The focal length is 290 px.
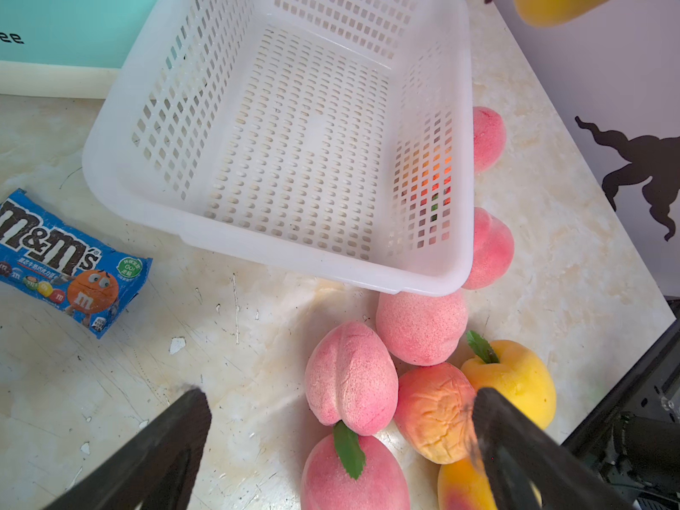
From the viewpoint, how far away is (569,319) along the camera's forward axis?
1.288ft

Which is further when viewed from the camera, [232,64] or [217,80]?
[232,64]

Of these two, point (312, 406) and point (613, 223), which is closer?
point (312, 406)

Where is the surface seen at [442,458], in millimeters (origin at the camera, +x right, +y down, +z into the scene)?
(81, 150, 231)

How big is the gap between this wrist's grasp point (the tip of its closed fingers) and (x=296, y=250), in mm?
99

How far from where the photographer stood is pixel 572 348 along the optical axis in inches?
14.98

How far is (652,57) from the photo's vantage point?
45.0 centimetres

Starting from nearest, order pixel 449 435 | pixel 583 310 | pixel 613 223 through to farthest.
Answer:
pixel 449 435, pixel 583 310, pixel 613 223

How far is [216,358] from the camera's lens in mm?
242

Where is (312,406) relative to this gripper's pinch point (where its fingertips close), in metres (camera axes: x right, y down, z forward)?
(-0.020, 0.061, 0.124)

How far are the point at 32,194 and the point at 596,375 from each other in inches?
25.03

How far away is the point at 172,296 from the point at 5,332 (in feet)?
0.345

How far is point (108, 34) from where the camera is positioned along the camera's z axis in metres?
0.209

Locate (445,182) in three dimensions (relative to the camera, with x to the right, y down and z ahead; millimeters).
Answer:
(96, -63, 261)

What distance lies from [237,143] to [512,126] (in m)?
0.432

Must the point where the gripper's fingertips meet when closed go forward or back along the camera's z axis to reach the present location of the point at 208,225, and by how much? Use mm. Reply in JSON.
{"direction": "forward", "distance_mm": 68}

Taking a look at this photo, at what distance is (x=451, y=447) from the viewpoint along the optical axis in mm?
226

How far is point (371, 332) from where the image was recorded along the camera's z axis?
0.235 metres

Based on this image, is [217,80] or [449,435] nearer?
[449,435]

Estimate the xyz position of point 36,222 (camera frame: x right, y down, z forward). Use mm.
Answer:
(-226, -23, 208)

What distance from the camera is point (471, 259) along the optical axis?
0.224 m

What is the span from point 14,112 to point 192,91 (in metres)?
0.155

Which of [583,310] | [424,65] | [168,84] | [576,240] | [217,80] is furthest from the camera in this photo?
[576,240]

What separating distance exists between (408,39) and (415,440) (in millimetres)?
420

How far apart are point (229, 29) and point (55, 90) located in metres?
0.159

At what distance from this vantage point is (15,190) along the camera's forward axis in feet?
0.728

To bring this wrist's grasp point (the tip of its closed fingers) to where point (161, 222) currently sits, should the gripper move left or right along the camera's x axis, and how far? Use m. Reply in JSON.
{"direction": "left", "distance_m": 0.098}
